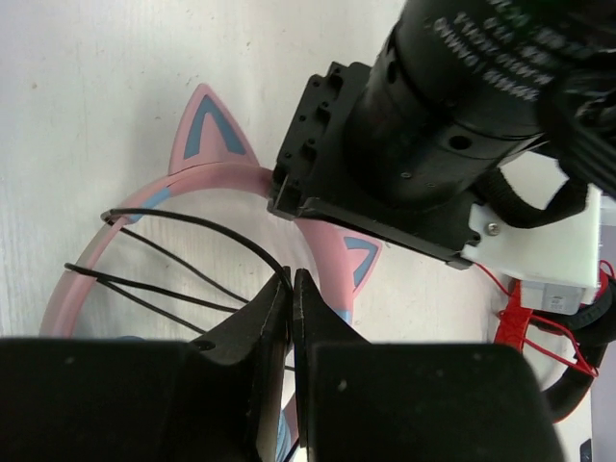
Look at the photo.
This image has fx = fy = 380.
[request] Estimate depth: the spot at <538, 43>. [millimetres] A rough figure will do.
[reply] 78 mm
[request] Need to know how much deeper the spot at <147, 116> is than the spot at <497, 245>. [millimetres] A rough figure will do.
[reply] 77 mm
[request] Distance from the spot at <497, 245> to the spot at <12, 325>, in millimetres? A rough figure will do.
[reply] 248 mm
[request] Compared with the spot at <144, 79>, is the spot at <348, 213> closer to the camera? (Y/N)
[reply] Y
